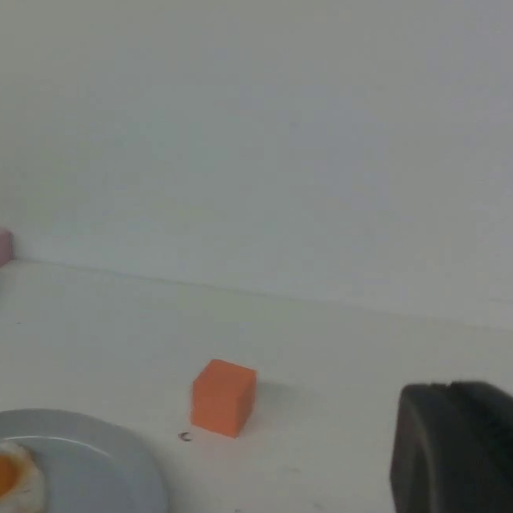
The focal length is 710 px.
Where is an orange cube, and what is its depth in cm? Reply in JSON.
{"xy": [223, 396], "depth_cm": 47.7}
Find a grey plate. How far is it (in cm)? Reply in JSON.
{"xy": [94, 461], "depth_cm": 46.6}
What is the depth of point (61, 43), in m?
0.611
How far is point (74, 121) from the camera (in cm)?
64.2
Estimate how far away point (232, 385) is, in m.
0.482
